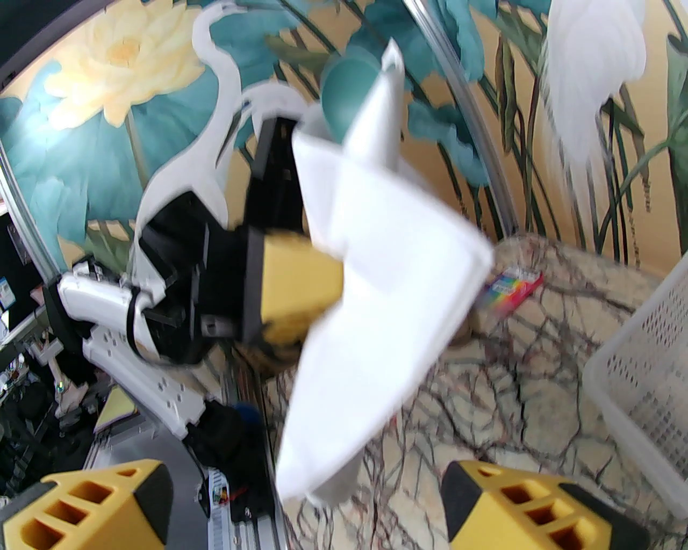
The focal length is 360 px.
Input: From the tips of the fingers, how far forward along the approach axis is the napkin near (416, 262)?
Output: Around 28 millimetres to go.
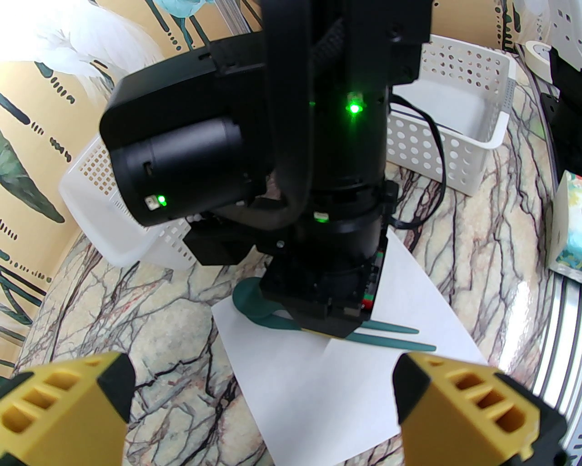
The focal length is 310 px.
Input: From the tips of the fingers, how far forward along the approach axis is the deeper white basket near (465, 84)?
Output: Around 303 millimetres to go.
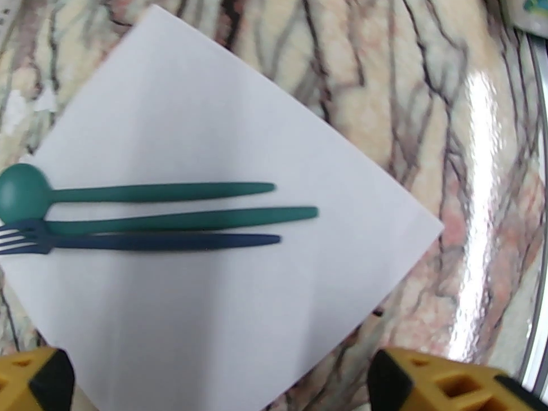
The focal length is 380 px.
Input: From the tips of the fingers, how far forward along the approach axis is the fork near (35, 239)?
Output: Around 111 millimetres to go.
